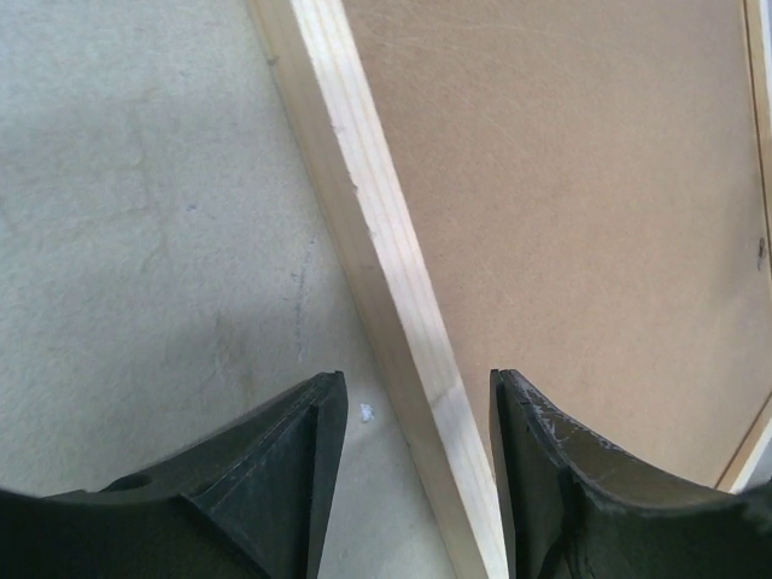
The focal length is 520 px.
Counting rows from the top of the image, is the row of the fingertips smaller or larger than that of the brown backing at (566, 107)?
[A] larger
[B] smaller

[A]

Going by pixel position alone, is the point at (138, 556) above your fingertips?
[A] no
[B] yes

[A]

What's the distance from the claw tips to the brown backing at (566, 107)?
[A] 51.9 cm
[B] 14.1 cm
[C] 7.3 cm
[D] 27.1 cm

[B]

